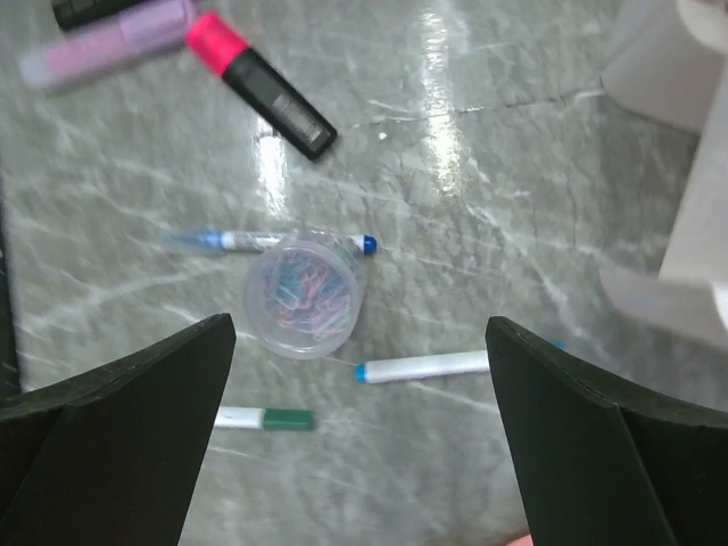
Operator: Operator question: is the thin blue-tipped pen at x=228, y=240 to the gripper's left in this view?
Robot: Yes
Operator: Tell me which way, left or right, the TCP should go for the green-capped pen at x=264, y=420.
Robot: Left
Operator: How far should you strafe to line up with the blurred purple highlighter (centimetres)?
Robot: 15.3cm to the left
Operator: Along the gripper's pointing direction, how far is the fingertip plane from the green-capped pen at x=264, y=420 (centimetres)?
Robot: 2.2cm
Operator: How far apart are the fingertips and the pink-and-black marker (centimetres)?
Robot: 18.1cm
Operator: What's the approach-axis offset to the thin blue-tipped pen at x=228, y=240 from the fingertips (centimetres)?
Robot: 10.5cm
Operator: From fingertips to the white blue-capped pen at x=421, y=367, what's the distance (centimetres)?
Robot: 12.7cm
